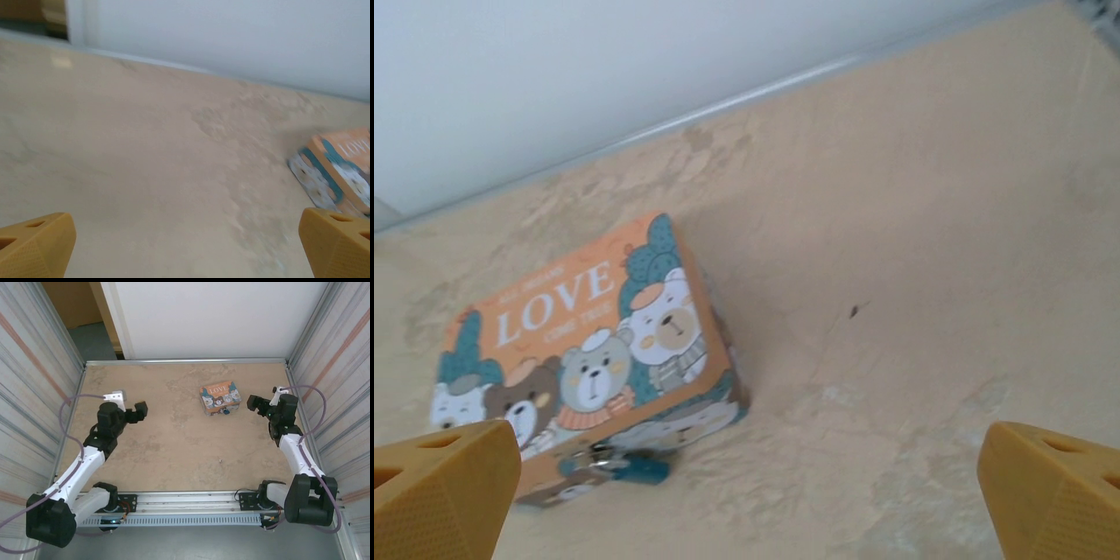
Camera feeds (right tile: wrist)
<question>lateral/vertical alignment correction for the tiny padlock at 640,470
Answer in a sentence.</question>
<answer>Move 6.3 centimetres to the left and 13.7 centimetres down.</answer>
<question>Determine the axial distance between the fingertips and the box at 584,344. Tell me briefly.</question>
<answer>Roughly 14.4 centimetres ahead of the tips.</answer>
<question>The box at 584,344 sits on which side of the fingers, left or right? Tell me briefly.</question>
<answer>From what I can see, left.</answer>
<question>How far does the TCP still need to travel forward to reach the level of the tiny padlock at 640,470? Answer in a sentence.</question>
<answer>It's 11.4 centimetres.</answer>
